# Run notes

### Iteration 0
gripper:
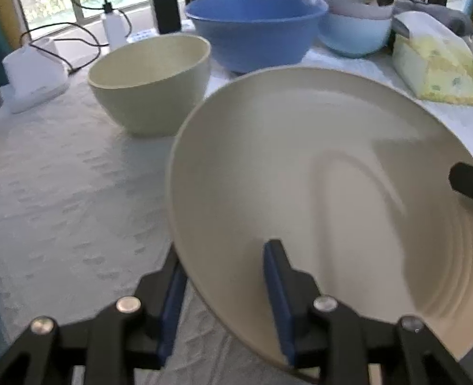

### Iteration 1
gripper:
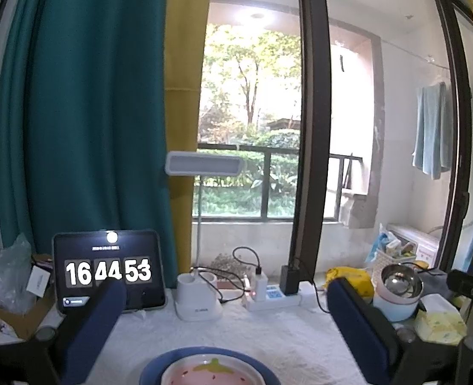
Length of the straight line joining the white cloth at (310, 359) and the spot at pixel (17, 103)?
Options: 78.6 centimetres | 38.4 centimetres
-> 78.6 centimetres
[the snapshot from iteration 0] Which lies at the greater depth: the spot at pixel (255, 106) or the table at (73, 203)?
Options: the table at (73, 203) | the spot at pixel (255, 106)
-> the table at (73, 203)
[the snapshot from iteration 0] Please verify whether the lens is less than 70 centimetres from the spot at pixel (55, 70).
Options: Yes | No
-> Yes
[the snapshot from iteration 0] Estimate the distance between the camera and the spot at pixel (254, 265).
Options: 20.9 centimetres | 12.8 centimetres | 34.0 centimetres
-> 12.8 centimetres
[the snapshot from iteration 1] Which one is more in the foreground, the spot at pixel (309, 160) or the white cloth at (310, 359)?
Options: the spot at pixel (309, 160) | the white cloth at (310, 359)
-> the white cloth at (310, 359)
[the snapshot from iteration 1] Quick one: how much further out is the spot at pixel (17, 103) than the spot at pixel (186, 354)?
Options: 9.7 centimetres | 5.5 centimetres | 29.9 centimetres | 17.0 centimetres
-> 9.7 centimetres
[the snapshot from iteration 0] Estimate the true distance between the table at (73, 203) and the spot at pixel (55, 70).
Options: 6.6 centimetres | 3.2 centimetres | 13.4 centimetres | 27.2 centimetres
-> 27.2 centimetres
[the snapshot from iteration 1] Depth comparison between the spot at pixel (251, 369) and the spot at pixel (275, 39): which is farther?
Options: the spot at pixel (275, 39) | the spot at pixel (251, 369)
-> the spot at pixel (275, 39)
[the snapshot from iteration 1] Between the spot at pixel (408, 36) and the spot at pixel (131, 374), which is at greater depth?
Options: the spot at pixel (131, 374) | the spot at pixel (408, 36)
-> the spot at pixel (408, 36)
